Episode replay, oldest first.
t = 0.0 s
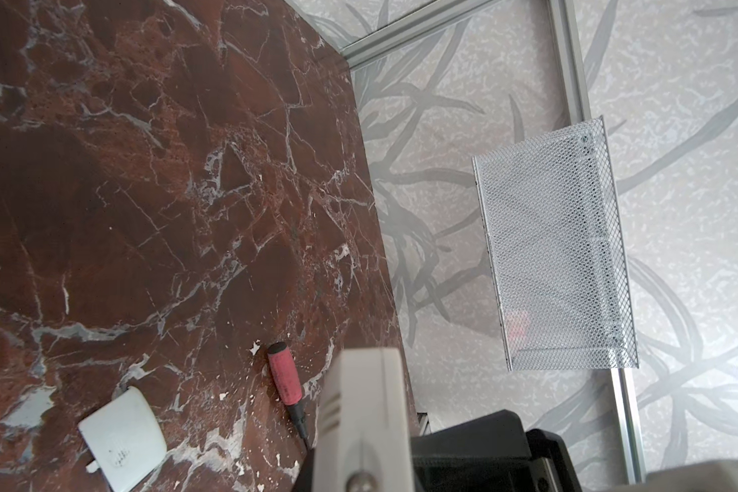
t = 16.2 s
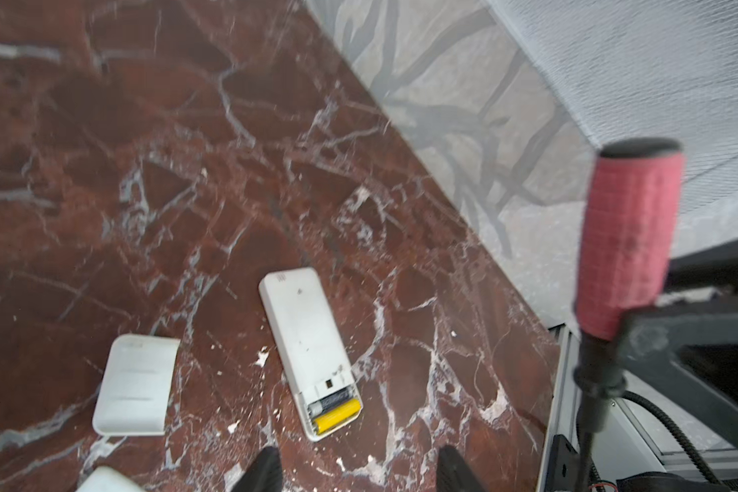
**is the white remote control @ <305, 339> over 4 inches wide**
no

